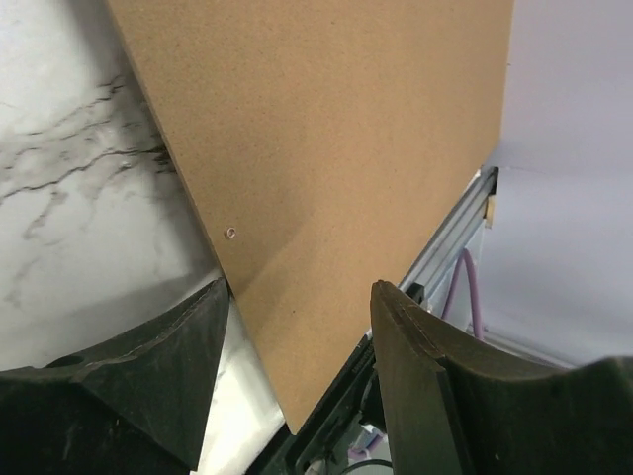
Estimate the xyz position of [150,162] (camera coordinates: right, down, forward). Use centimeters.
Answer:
(-5.5, -2.6, 12.5)

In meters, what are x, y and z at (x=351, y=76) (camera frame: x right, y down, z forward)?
(0.016, -0.082, 0.190)

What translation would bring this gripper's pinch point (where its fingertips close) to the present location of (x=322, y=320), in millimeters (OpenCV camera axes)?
(9, 27, 80)

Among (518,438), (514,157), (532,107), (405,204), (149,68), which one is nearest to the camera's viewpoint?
(518,438)

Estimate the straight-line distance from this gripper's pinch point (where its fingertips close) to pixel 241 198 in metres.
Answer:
0.043

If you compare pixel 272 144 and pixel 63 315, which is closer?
pixel 63 315

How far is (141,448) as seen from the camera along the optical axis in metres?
0.072

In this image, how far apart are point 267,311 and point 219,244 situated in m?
0.049

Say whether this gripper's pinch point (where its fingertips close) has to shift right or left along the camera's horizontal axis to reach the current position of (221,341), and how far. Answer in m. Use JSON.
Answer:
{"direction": "left", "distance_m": 0.027}

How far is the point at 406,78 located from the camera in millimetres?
236

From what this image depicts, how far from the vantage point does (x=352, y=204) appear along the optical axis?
0.734ft

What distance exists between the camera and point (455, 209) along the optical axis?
16.26 inches

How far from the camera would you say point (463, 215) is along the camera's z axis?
43.9 centimetres

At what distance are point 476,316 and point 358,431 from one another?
0.144 metres

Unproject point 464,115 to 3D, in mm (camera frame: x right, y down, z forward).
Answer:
(127, -111, 337)

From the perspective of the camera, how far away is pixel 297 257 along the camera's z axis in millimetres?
193

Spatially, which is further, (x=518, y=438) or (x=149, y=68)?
(x=149, y=68)

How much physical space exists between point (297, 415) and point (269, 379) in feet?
0.162

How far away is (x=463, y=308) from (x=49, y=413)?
0.575 m

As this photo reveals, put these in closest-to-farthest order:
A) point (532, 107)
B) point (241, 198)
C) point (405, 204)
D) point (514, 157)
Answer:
point (241, 198) < point (405, 204) < point (532, 107) < point (514, 157)

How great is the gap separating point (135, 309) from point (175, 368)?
0.192 feet

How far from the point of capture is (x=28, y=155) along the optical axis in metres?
0.099

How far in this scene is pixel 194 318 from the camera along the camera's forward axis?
10.3 centimetres

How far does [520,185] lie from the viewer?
18.66 inches

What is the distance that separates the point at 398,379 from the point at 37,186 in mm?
108

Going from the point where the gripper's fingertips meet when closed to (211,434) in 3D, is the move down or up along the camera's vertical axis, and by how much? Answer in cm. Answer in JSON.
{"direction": "down", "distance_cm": 7.7}

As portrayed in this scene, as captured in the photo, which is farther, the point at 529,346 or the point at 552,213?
the point at 529,346
